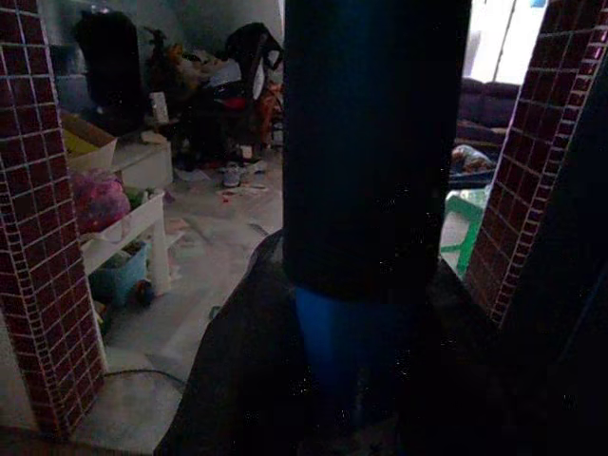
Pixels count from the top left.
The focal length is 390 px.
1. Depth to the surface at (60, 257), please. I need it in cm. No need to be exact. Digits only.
79
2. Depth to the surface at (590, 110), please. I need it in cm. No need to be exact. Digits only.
48
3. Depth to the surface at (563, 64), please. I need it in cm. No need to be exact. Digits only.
54
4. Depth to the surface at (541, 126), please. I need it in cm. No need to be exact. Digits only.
57
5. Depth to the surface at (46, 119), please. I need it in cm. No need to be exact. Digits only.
72
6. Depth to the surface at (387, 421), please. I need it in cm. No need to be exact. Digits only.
7
